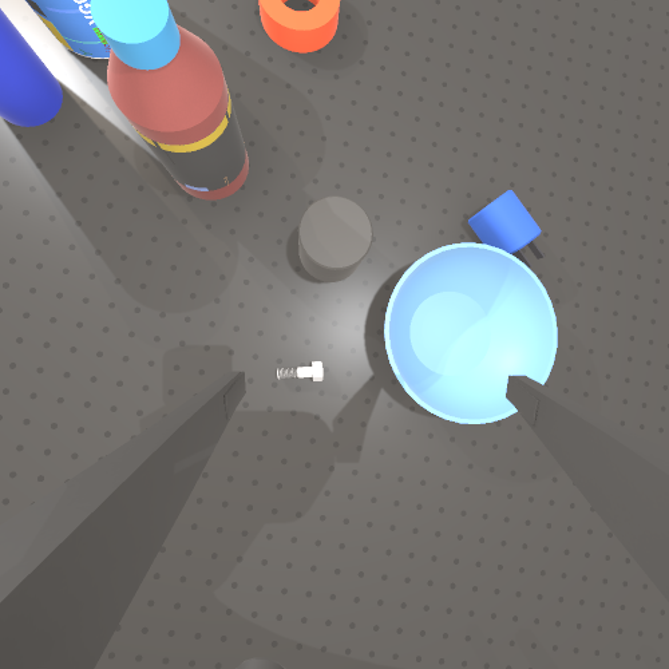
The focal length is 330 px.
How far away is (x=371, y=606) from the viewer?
0.821 feet

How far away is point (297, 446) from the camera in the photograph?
24.8cm

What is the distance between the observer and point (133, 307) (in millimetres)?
239

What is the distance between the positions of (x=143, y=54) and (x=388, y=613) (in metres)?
0.362

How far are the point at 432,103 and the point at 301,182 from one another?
0.129 metres

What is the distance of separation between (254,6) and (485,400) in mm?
352

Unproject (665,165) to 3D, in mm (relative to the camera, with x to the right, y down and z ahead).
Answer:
(291, -150, 282)

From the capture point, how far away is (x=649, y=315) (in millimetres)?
277

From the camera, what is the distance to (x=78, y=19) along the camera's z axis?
0.680ft

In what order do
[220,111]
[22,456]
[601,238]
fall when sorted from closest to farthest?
[220,111] < [22,456] < [601,238]

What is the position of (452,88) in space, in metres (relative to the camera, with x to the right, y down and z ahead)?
(0.098, -0.204, 0.266)

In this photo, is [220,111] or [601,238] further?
[601,238]

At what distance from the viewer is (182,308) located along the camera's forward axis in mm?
242

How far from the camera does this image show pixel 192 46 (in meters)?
0.152

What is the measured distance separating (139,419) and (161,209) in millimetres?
152

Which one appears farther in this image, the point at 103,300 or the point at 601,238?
the point at 601,238

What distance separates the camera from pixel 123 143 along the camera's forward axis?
241 mm
